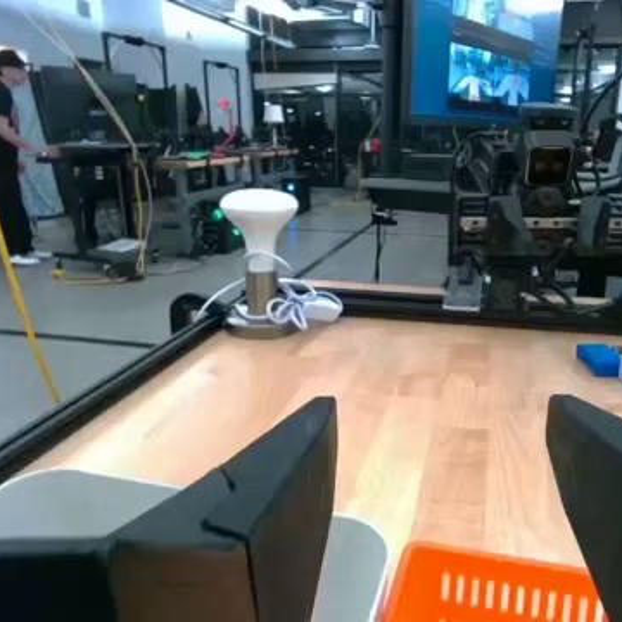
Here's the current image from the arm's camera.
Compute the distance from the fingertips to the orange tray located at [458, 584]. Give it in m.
About 0.181m.
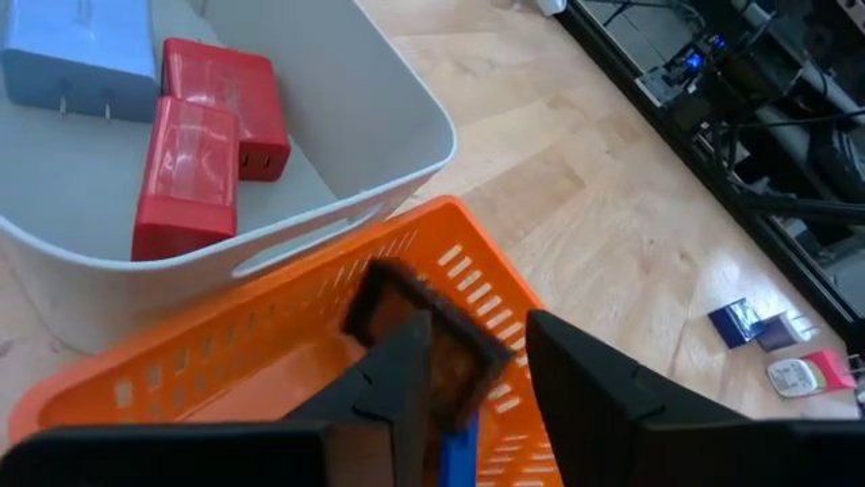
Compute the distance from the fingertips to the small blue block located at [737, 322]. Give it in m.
About 0.372m.
